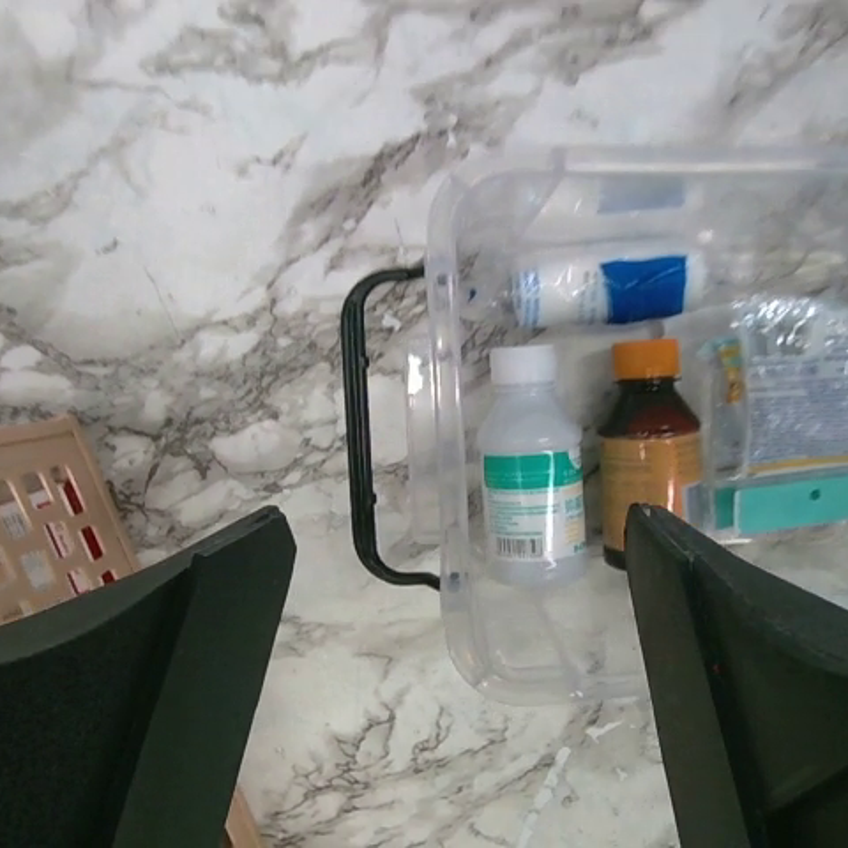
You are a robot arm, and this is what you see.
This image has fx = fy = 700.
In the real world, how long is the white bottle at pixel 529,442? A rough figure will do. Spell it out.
ten centimetres
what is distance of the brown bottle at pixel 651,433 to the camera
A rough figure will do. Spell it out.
twenty-nine centimetres
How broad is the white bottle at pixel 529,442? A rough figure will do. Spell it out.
four centimetres
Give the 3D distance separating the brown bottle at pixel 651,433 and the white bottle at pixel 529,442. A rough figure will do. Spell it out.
five centimetres
